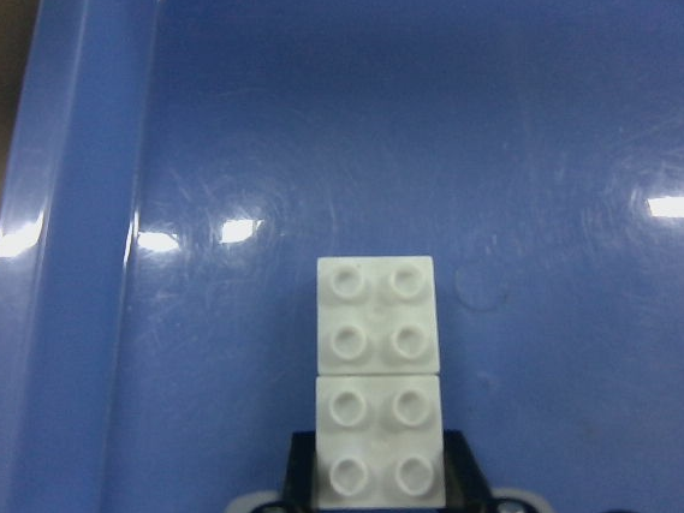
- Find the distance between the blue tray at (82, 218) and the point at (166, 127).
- 1.8 inches
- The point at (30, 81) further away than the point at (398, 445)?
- Yes
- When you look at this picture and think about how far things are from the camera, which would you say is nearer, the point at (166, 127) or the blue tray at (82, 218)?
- The blue tray at (82, 218)
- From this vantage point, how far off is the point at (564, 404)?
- 6.3 inches
